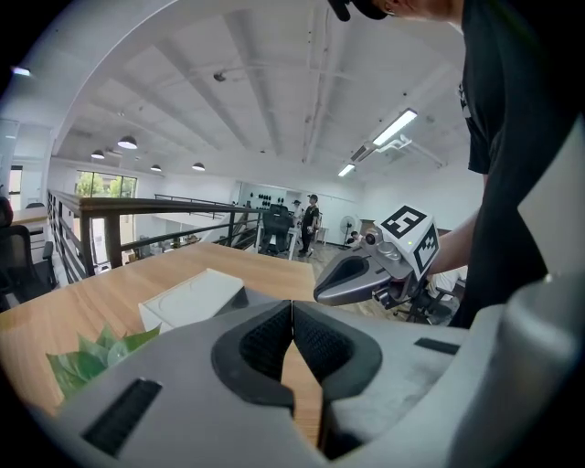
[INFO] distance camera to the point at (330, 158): 4.63 metres.
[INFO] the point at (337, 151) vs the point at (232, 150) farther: The point at (232, 150).
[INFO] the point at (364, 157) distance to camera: 3.10 metres.
